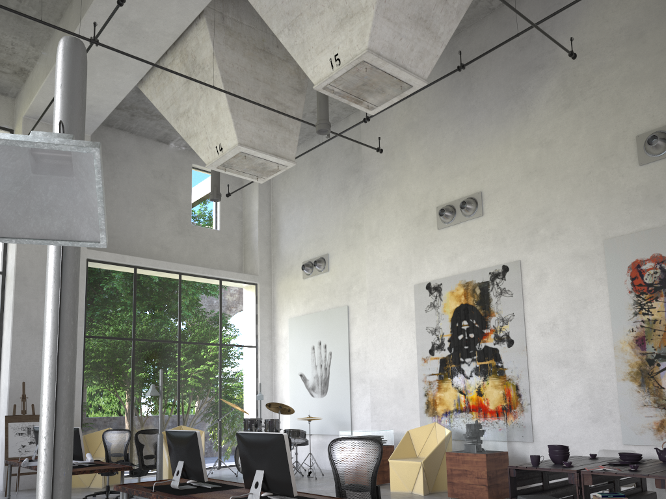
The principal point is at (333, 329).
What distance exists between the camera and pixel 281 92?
10.2 m

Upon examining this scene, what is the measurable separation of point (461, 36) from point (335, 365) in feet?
24.4

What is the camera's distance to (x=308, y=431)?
14260 millimetres

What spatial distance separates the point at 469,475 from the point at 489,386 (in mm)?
1869

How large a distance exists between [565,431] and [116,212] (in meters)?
11.3

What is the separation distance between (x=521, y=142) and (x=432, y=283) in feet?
9.62

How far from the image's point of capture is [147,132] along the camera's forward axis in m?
14.6

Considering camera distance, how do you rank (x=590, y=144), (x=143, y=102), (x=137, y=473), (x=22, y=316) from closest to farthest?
(x=590, y=144), (x=137, y=473), (x=22, y=316), (x=143, y=102)

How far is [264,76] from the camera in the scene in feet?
32.8

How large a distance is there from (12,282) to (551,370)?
10.6 meters

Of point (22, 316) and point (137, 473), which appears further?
point (22, 316)

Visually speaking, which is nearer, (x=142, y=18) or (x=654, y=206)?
(x=654, y=206)

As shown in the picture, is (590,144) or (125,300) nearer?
(590,144)

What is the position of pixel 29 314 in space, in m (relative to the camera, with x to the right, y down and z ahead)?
(-6.29, -0.31, 11.84)

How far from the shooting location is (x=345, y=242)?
1378 centimetres

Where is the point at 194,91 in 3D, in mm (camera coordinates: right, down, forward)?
(-2434, -4169, 10014)

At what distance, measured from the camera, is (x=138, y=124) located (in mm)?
14192

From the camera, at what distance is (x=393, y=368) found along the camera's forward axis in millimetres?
11665

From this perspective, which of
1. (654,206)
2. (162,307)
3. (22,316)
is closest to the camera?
(654,206)

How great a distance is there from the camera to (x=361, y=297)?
1320 centimetres

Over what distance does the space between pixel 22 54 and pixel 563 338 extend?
11525mm

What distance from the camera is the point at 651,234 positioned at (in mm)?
8064

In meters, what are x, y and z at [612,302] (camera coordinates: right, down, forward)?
(4.11, -0.39, 8.41)
